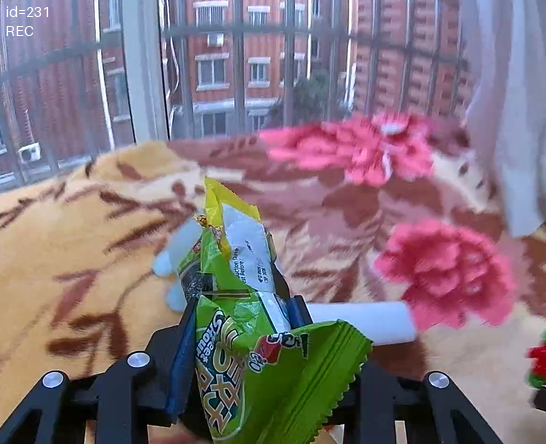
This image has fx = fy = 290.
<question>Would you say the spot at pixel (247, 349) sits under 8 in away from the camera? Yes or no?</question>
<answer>yes</answer>
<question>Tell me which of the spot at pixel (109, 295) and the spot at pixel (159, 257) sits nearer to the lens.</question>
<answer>the spot at pixel (109, 295)</answer>
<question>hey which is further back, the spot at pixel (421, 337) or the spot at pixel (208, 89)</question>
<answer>the spot at pixel (208, 89)</answer>
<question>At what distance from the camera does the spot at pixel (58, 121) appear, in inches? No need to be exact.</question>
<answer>18 in</answer>
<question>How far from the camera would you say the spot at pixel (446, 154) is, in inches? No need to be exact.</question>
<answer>20 in</answer>
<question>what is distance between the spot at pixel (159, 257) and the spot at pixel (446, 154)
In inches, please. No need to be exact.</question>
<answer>22 in</answer>
